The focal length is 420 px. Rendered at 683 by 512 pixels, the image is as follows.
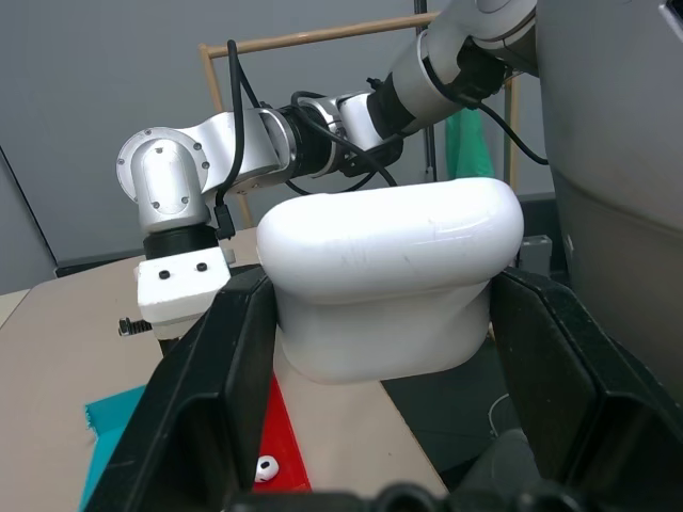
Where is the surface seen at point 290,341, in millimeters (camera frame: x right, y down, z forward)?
(-12, 20, 100)

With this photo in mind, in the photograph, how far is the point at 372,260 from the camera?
0.08 meters

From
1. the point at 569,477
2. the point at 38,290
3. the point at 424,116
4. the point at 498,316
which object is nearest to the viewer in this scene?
the point at 569,477

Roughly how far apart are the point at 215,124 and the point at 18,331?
15.85 inches

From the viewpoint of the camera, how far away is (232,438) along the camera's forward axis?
65 mm

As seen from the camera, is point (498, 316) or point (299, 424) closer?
point (498, 316)

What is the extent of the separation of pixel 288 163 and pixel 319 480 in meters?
0.23

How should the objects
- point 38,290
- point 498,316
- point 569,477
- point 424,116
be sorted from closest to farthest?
point 569,477 < point 498,316 < point 424,116 < point 38,290

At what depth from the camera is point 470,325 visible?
9.7cm

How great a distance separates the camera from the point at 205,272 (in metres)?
0.25

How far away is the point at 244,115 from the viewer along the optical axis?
12.21 inches

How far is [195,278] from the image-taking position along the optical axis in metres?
0.25

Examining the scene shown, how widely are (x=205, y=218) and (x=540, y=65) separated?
24.5 centimetres

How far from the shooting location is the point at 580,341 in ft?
0.22

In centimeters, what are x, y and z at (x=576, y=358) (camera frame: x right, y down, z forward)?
(3.6, 1.6, 6.4)

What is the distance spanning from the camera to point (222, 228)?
30.5cm

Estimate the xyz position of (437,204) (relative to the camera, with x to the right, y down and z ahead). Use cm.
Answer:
(1.8, -1.0, 8.2)

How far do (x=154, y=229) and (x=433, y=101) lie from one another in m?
0.23

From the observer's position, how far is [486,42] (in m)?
0.28

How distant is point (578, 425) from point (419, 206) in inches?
1.77

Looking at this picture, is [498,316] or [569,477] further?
[498,316]

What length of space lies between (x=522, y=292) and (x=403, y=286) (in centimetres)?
2.4
